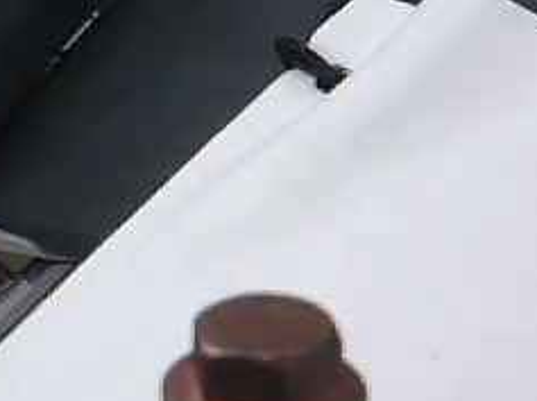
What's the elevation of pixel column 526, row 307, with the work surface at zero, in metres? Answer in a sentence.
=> Its height is 0.000 meters.
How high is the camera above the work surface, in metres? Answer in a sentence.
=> It's 0.421 meters up.
